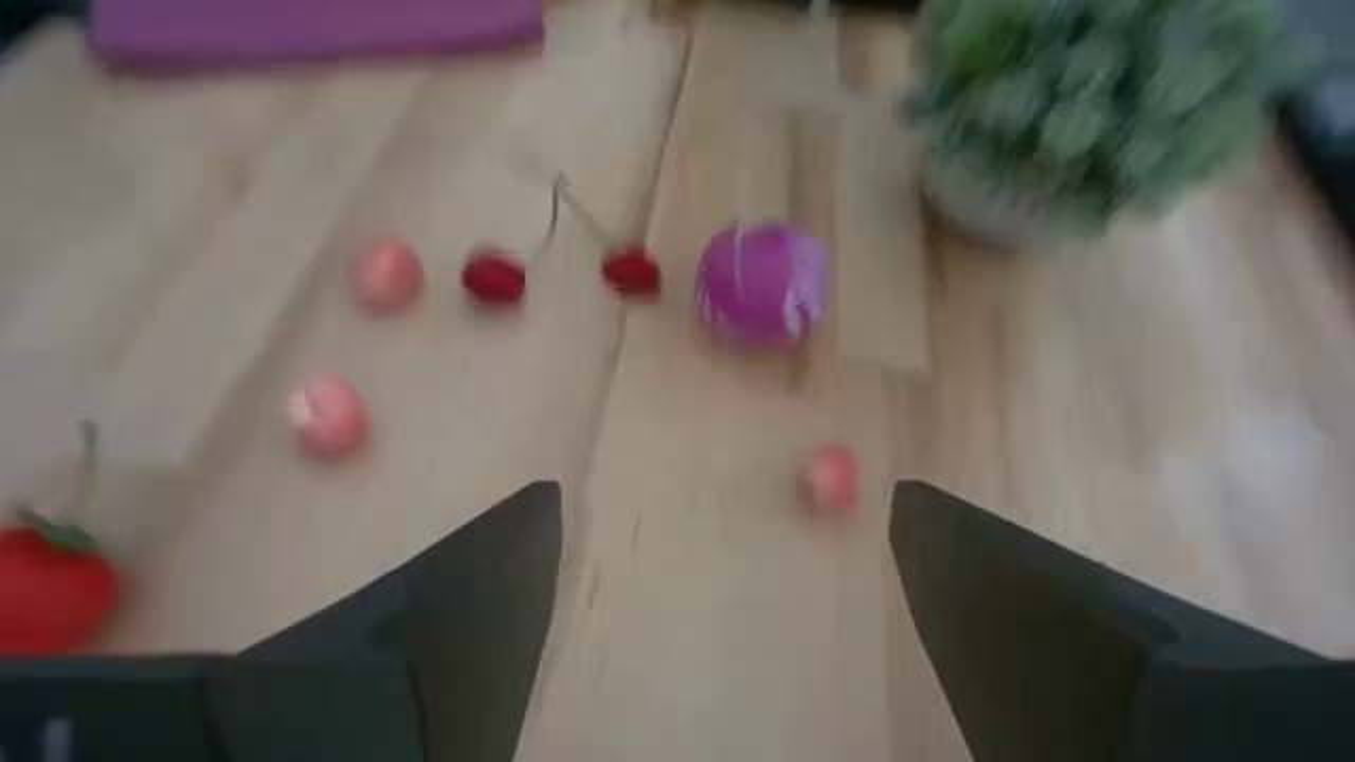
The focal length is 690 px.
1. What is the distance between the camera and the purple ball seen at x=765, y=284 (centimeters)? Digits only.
27.1
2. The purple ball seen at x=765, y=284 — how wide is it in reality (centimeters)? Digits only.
5.4
